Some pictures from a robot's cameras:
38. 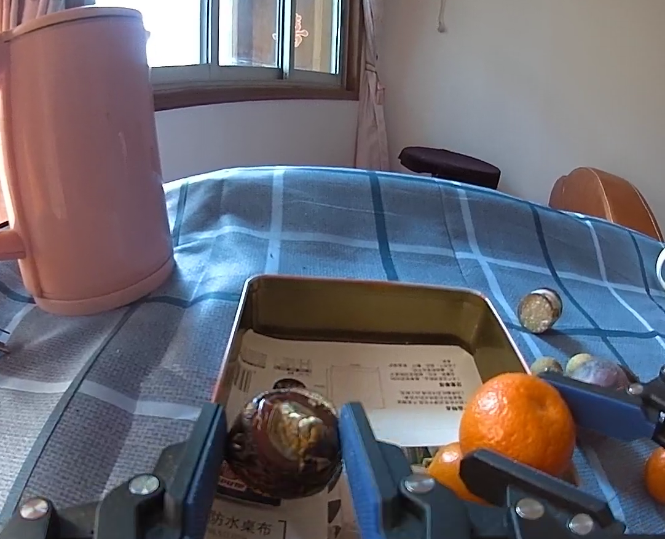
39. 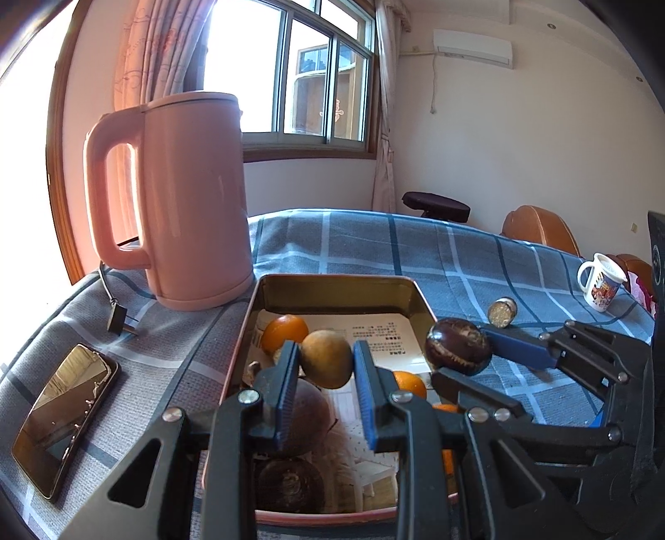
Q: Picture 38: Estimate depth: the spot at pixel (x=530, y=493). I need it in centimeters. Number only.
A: 8.3
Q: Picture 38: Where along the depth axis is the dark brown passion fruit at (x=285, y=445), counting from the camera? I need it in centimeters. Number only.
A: 10.4
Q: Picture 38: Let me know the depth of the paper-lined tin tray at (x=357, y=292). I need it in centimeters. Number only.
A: 22.9
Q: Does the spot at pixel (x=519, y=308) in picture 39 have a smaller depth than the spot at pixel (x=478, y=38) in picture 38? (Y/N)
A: Y.
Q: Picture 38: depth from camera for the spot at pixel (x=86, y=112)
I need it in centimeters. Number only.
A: 19.9
